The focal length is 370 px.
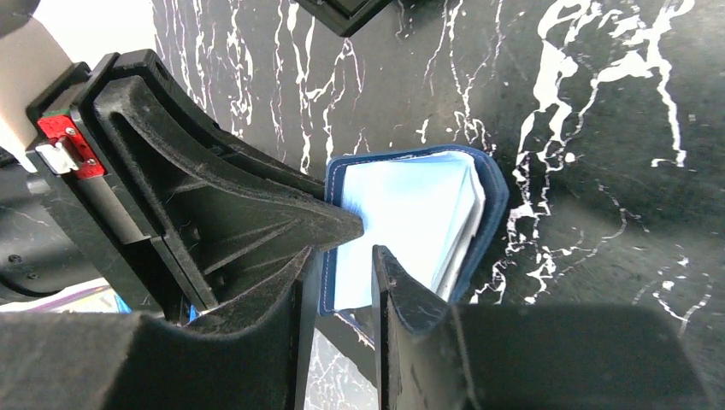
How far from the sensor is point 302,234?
17.7cm

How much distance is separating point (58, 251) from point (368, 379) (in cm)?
32.0

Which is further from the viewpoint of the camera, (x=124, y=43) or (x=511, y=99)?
(x=124, y=43)

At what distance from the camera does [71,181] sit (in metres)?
0.109

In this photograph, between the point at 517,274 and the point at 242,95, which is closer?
the point at 517,274

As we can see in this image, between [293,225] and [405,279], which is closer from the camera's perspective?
[405,279]

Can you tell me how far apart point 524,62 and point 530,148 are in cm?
4.4

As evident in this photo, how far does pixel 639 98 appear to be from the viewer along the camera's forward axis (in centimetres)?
15.9

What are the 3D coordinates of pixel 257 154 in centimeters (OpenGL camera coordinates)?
(-4.9, 2.5, -17.1)

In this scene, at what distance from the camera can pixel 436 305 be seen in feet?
0.275

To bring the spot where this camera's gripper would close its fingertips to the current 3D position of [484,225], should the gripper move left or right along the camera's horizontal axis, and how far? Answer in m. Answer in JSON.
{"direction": "right", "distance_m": 0.075}

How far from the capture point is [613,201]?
17.7 cm

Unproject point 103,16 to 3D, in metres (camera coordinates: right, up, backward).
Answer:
(-0.367, 0.271, -0.517)

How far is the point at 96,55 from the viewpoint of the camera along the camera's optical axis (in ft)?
1.742

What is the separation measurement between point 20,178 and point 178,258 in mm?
55

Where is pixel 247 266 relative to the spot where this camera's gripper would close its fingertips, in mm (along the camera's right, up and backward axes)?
(-48, -10, -28)

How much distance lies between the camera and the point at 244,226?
0.164 metres

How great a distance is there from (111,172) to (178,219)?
1.25 inches

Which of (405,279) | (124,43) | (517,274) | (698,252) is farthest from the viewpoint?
(124,43)

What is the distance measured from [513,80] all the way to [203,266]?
0.584ft

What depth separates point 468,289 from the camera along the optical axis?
255mm

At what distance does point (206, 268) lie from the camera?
6.20 inches

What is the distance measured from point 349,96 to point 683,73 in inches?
7.85

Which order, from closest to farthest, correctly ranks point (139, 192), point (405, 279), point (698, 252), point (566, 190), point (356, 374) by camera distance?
point (405, 279) < point (139, 192) < point (698, 252) < point (566, 190) < point (356, 374)

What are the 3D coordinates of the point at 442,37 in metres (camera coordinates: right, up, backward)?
(0.047, 0.101, -0.217)

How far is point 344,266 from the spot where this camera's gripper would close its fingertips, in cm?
5.5

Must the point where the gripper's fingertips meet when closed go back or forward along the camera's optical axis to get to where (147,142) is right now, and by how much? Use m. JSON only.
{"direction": "back", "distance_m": 0.027}
